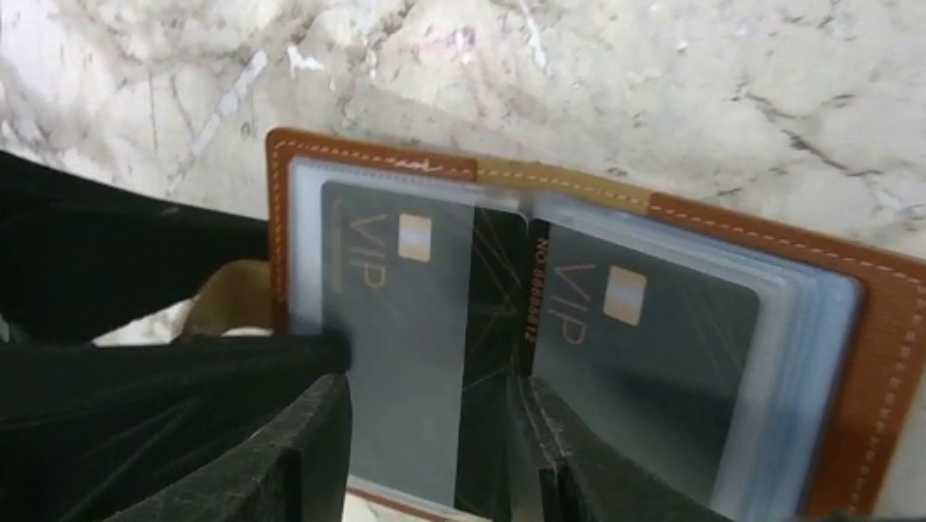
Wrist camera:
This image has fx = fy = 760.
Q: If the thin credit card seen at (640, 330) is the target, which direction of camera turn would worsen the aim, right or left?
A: left
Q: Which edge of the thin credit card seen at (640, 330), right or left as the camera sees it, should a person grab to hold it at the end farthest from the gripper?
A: right
